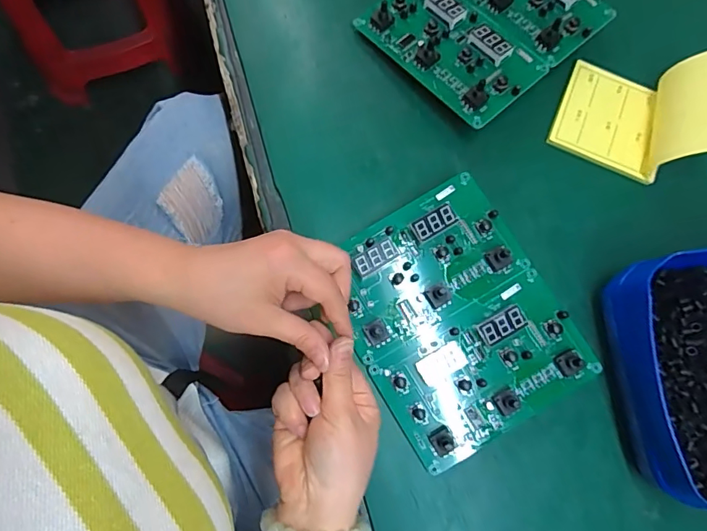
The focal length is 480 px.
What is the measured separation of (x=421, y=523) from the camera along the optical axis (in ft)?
1.29

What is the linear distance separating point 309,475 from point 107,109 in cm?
114.3

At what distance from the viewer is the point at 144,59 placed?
1098mm

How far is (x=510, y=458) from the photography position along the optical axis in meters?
0.41

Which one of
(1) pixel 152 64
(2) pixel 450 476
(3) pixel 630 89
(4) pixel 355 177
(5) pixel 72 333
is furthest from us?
(1) pixel 152 64

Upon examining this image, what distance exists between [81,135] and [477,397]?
3.870 feet

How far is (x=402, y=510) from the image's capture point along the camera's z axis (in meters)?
0.40

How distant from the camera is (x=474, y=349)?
41.1cm

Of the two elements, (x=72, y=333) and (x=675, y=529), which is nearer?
(x=72, y=333)

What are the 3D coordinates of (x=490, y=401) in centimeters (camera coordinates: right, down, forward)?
(11.0, 11.0, 39.8)

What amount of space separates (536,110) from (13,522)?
50.4cm

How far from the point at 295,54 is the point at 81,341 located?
0.35 metres

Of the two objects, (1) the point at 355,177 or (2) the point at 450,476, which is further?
(1) the point at 355,177

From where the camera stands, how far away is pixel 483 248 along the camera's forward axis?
42.8 cm

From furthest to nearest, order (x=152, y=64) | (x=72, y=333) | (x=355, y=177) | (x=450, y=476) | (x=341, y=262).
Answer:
(x=152, y=64), (x=355, y=177), (x=450, y=476), (x=341, y=262), (x=72, y=333)

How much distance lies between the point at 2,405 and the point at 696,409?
1.597 ft

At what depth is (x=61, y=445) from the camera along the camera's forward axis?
0.21 meters

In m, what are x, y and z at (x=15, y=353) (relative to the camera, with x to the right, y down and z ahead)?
(-0.162, 0.042, 0.223)

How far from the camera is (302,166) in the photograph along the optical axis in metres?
0.44

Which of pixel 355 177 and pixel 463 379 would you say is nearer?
pixel 463 379

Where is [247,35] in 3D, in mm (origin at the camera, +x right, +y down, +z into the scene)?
(-105, -226, 470)

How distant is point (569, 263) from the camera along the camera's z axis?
18.13 inches

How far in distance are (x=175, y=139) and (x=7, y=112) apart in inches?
37.14
